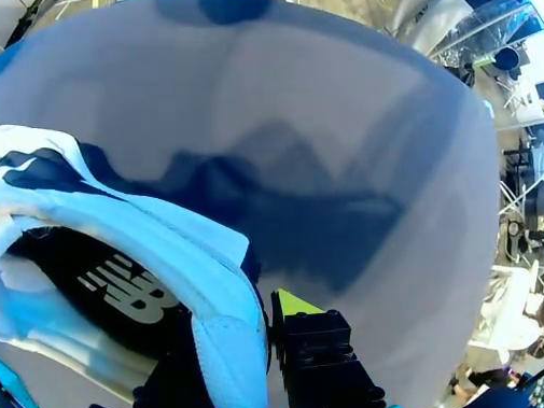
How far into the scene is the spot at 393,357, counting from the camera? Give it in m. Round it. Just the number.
0.25

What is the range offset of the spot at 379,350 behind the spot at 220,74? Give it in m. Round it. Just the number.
0.05

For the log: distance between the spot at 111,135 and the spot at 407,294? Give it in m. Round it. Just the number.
0.39

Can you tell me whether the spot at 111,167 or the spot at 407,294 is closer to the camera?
spot at 111,167

